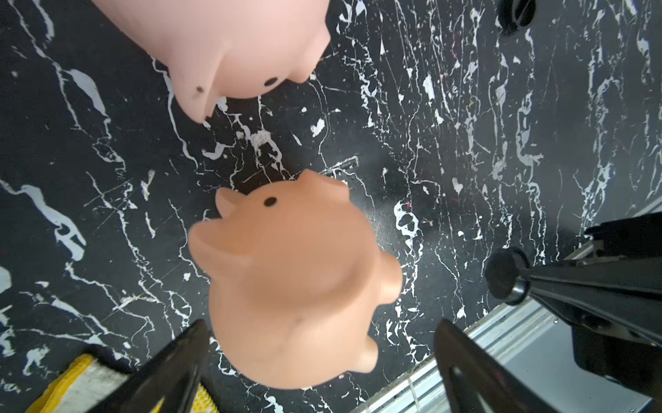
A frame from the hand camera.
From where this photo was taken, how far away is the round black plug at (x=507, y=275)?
Approx. 14.4 cm
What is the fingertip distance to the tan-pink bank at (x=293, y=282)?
Approx. 2.3 cm
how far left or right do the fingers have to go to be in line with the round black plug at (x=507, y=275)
Right 11.5 cm
